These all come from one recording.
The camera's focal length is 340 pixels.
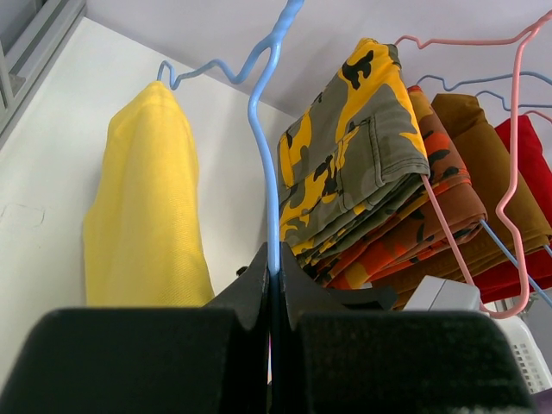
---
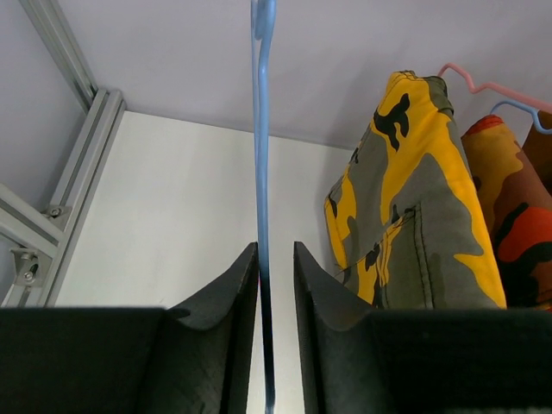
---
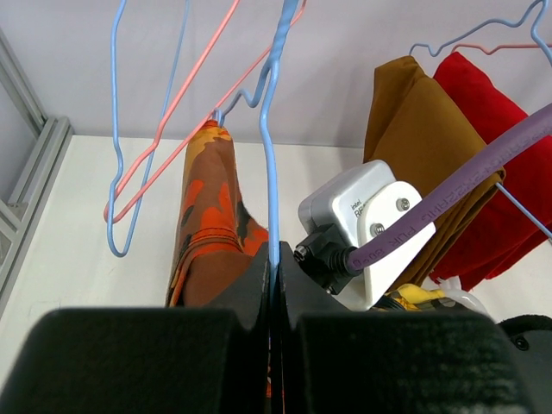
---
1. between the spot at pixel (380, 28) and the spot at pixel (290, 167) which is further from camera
The spot at pixel (290, 167)
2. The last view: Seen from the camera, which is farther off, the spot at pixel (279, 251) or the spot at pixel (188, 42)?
The spot at pixel (188, 42)
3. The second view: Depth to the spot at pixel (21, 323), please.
3.4 cm
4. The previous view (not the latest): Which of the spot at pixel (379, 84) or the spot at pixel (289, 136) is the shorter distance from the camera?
The spot at pixel (379, 84)
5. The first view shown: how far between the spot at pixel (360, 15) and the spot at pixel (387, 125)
31.6 cm
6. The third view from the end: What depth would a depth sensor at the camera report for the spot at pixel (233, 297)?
8.7 cm
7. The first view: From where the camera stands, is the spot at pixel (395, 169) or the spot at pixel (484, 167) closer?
The spot at pixel (395, 169)
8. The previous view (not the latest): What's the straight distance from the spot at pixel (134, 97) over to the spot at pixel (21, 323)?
65.2 cm
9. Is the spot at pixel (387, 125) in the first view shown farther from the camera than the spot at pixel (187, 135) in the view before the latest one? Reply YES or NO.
NO
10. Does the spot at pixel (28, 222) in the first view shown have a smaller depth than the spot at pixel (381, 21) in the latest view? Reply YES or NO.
YES
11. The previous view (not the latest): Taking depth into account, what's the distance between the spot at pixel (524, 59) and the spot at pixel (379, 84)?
19.0 cm
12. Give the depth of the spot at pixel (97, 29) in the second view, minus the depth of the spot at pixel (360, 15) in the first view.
-8.4 cm
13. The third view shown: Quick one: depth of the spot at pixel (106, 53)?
61.4 cm
